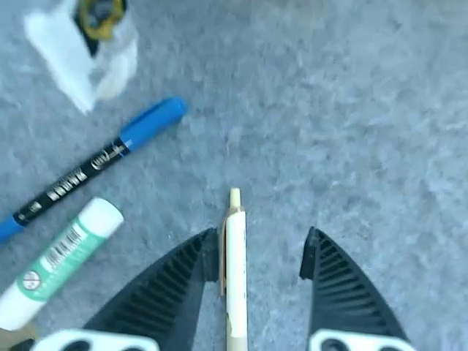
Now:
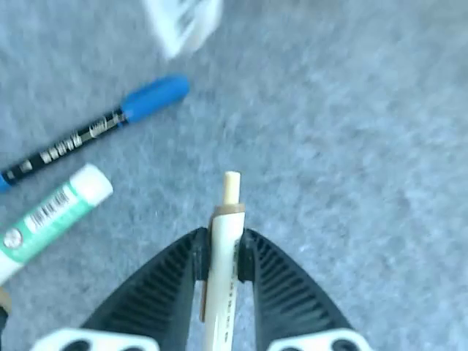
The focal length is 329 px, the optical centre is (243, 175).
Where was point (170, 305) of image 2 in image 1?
on the gripper
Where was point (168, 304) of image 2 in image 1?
on the gripper
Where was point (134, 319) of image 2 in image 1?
on the gripper
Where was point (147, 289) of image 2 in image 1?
on the gripper
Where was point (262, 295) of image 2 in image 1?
on the gripper
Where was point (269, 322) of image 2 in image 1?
on the gripper
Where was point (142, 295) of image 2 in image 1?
on the gripper
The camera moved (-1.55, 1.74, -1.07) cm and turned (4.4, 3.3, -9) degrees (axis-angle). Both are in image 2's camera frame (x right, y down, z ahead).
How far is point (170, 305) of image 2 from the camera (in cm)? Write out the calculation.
Same point in image 1: it moves with the camera, so can't triangulate
Depth ~ 8.9 cm
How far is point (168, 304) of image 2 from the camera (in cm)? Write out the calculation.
Same point in image 1: it moves with the camera, so can't triangulate
Depth ~ 9.0 cm
